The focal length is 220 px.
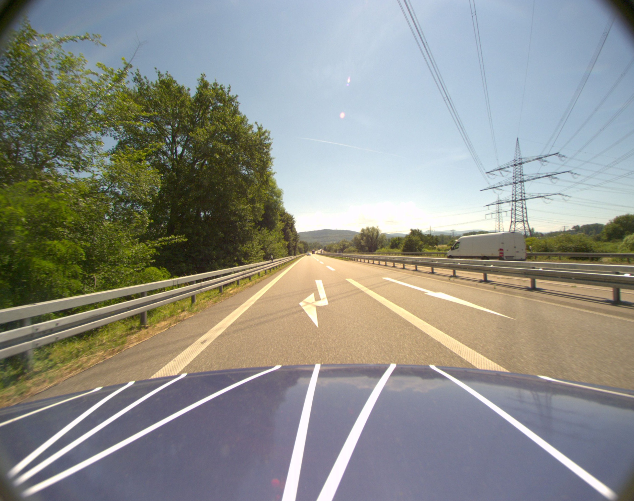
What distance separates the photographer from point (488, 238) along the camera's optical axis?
17.7 meters

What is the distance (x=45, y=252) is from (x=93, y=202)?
266 cm

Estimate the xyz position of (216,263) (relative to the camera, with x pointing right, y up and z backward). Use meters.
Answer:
(-6.60, -0.67, -14.45)

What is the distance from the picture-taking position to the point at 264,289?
9.99 m

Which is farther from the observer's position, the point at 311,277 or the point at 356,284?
the point at 311,277

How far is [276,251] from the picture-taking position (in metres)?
32.4

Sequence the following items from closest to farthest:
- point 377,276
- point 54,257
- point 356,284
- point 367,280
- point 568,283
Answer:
point 54,257 < point 568,283 < point 356,284 < point 367,280 < point 377,276

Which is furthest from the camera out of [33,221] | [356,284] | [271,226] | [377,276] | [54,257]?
[271,226]

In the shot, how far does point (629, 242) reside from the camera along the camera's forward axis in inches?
1601

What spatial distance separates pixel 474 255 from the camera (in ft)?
62.3

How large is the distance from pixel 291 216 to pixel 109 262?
6512cm

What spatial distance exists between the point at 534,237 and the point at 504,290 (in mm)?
9410

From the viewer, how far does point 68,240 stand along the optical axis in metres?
6.30

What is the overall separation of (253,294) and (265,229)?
20624mm

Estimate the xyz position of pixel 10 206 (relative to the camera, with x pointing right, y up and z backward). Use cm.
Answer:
(-495, 74, -358)

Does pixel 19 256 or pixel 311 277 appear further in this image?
pixel 311 277

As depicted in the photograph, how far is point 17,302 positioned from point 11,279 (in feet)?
1.61

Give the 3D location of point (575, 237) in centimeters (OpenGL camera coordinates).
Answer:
(3867, 238, -3352)

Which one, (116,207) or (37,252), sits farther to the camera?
(116,207)

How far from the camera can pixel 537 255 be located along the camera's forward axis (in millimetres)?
14061

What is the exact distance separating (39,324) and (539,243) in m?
21.1

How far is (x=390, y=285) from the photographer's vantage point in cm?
1018

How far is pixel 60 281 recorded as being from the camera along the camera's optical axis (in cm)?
448
